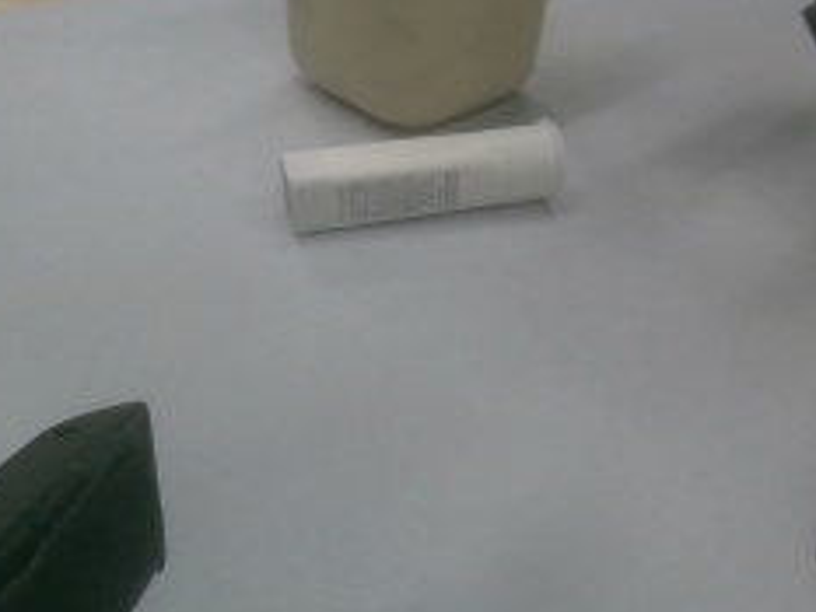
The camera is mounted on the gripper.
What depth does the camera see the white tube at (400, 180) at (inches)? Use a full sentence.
From the viewpoint of this photo, the white tube at (400, 180) is 9.1 inches away.
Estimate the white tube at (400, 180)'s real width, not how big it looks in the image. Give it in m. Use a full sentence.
The white tube at (400, 180) has a width of 0.023 metres.
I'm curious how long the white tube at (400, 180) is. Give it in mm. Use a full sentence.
Measured along its longest side, the white tube at (400, 180) is about 89 millimetres.
